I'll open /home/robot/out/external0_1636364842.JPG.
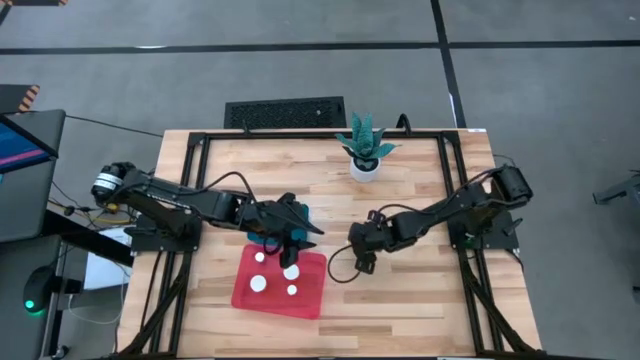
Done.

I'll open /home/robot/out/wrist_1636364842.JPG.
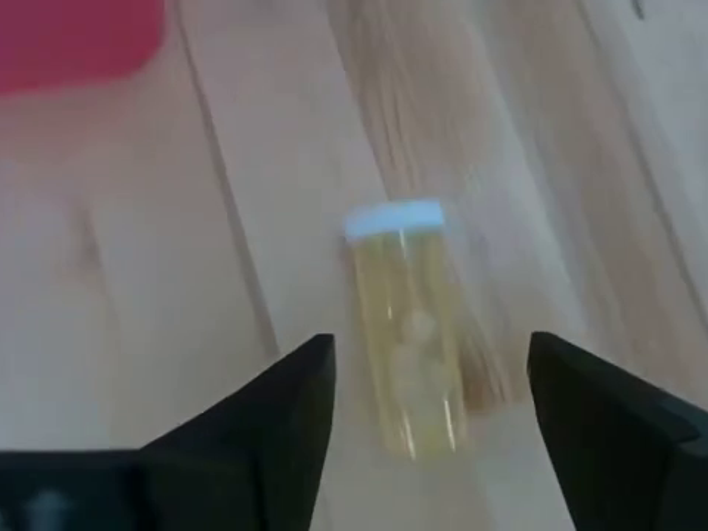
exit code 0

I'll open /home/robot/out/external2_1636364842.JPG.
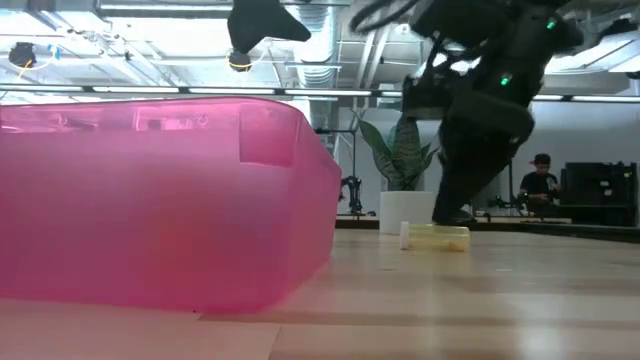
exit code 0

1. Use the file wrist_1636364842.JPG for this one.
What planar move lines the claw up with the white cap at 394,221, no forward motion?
left by 3 millimeters, up by 20 millimeters
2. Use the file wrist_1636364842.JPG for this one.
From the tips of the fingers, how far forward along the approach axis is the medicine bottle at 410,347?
26 millimeters
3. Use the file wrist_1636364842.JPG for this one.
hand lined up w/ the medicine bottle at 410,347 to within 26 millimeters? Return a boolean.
true
